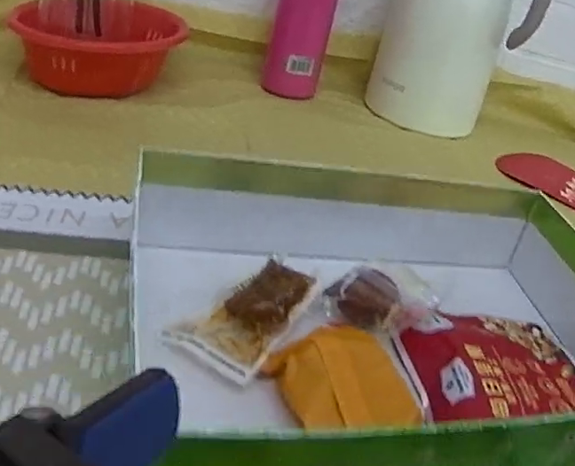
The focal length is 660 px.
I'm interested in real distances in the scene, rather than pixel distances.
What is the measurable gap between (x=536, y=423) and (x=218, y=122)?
43.4 cm

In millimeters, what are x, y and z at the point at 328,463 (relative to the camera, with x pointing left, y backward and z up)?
(-13, -233, -85)

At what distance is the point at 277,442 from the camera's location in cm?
22.1

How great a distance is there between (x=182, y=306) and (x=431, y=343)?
0.14 meters

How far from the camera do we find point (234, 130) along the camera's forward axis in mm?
597

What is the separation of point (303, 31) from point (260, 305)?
401mm

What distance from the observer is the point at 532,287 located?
43.9cm

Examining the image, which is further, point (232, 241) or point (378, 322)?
point (232, 241)

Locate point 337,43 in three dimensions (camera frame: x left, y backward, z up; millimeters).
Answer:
(-54, -743, 219)

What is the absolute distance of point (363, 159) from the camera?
605 mm

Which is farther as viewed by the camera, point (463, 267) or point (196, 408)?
point (463, 267)

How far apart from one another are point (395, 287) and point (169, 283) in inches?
5.22

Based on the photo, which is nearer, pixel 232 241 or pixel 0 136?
pixel 232 241

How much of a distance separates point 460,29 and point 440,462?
0.51m

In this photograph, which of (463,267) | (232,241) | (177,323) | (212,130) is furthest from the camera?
(212,130)

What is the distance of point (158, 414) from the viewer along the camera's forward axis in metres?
0.13

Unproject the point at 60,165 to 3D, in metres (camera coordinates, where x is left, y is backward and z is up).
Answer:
(0.171, -0.475, 0.049)

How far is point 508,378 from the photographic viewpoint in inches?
13.10

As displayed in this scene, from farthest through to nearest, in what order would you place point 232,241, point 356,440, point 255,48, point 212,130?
point 255,48 → point 212,130 → point 232,241 → point 356,440

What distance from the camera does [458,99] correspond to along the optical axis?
0.68 meters

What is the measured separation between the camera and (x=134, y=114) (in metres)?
0.58

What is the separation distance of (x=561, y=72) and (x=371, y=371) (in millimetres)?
645

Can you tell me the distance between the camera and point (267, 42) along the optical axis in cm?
73.3
